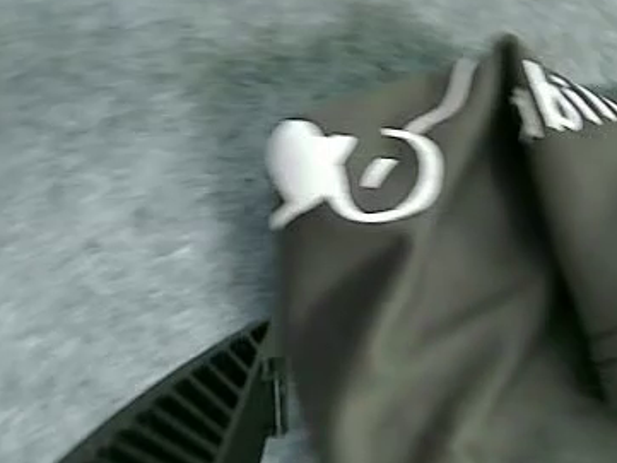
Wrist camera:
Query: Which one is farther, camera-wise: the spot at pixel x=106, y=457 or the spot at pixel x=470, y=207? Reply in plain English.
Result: Comparing how far the spot at pixel x=106, y=457 and the spot at pixel x=470, y=207 are from the camera, the farther is the spot at pixel x=470, y=207.
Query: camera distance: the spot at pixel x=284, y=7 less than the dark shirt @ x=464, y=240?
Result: no
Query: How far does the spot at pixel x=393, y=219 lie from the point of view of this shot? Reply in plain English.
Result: Measured from the camera, the spot at pixel x=393, y=219 is 19.2 cm away.
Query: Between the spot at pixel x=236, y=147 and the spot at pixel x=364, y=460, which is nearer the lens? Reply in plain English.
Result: In this photo, of the spot at pixel x=364, y=460 and the spot at pixel x=236, y=147, the one closer to the camera is the spot at pixel x=364, y=460.
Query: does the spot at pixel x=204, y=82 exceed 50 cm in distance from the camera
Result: no
